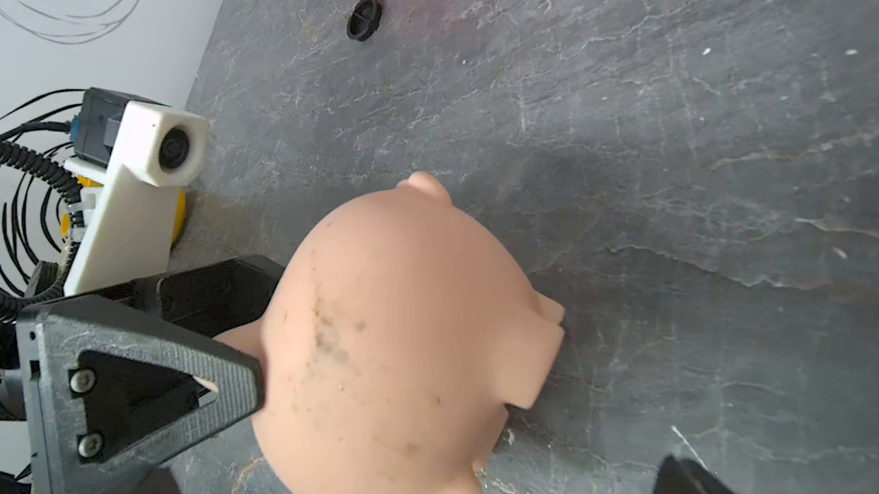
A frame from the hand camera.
the peach-tan piggy bank ahead of fingertips along the tool axis = 5.4 centimeters
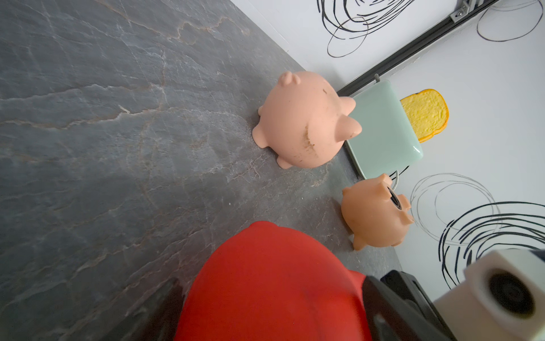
the pale pink piggy bank at pixel [305, 126] ahead of fingertips along the tool axis = 14.5 centimeters
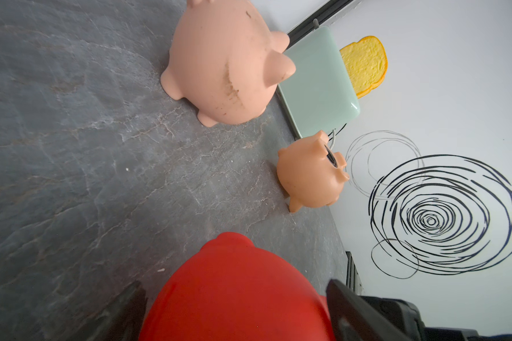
the pale pink piggy bank at pixel [229, 65] ahead of fingertips along the tool axis = 12.1 centimeters
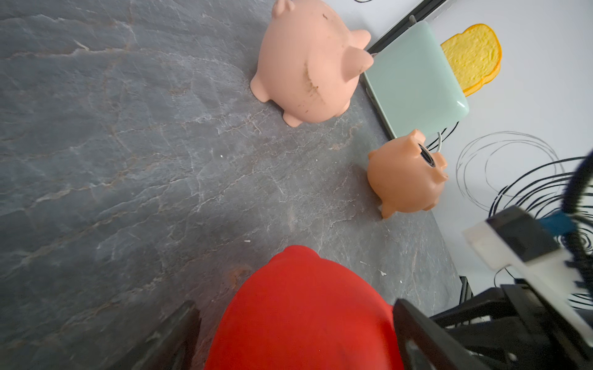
the pale pink piggy bank at pixel [313, 60] ahead of fingertips along the tool axis = 15.8 centimeters
